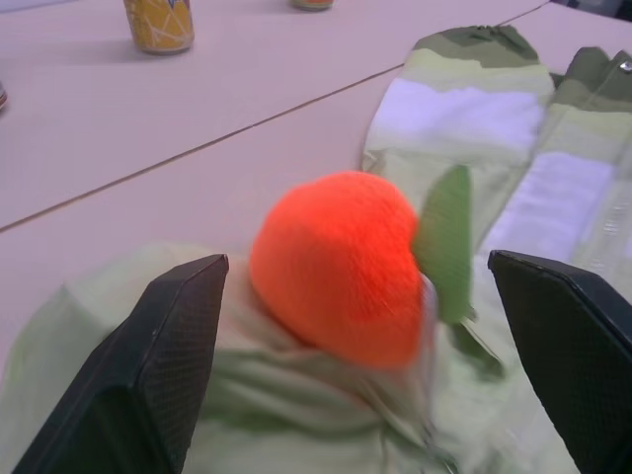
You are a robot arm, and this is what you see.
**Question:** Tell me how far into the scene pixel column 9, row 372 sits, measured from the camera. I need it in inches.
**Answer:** 5.4

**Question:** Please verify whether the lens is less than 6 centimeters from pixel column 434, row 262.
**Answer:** No.

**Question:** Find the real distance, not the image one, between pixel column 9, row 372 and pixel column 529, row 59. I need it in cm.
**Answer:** 49.3

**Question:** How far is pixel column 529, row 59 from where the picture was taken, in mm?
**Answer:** 408

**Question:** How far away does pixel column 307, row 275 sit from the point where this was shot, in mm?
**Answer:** 119

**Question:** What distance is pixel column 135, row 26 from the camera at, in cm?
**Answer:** 35.2

